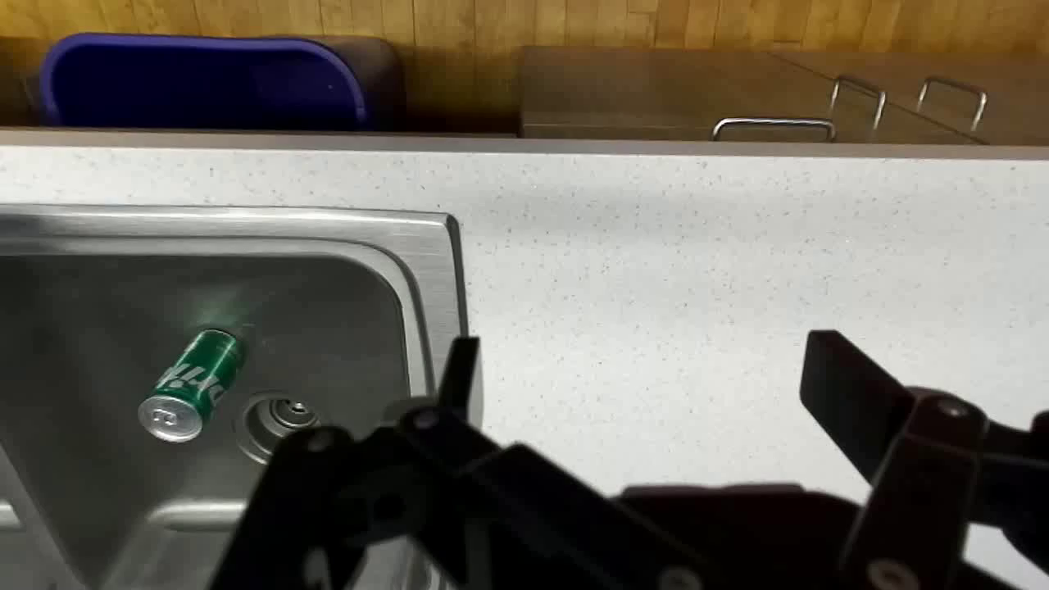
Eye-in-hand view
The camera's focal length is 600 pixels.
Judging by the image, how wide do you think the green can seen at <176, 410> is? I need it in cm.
5.3 centimetres or so.

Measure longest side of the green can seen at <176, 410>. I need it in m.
0.115 metres.

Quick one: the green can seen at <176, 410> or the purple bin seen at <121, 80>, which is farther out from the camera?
Looks like the purple bin.

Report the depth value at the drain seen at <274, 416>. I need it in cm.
The depth is 71.6 centimetres.

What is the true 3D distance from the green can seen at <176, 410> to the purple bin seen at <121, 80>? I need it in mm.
About 512 millimetres.

